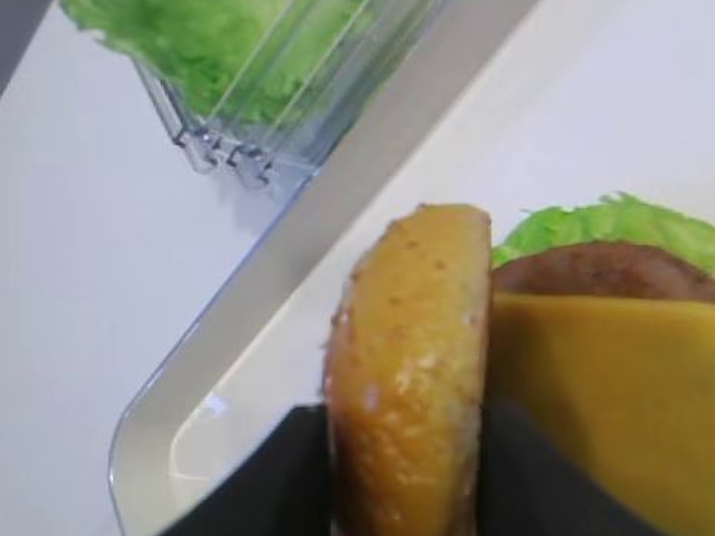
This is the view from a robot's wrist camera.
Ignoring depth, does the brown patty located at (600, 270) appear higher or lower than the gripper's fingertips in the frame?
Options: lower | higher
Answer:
higher
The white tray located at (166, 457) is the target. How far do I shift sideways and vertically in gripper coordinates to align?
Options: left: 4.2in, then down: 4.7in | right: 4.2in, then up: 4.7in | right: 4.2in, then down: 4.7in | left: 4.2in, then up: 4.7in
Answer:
left: 4.2in, then down: 4.7in
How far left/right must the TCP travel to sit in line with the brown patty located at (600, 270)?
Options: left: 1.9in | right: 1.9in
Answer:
right: 1.9in
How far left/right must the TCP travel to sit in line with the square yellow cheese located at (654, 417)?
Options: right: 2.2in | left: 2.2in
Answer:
right: 2.2in
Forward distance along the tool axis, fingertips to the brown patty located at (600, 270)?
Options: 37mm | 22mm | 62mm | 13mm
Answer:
62mm
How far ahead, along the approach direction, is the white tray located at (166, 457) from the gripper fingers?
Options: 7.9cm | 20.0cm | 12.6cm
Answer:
20.0cm
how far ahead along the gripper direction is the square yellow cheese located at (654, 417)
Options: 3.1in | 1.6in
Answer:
1.6in
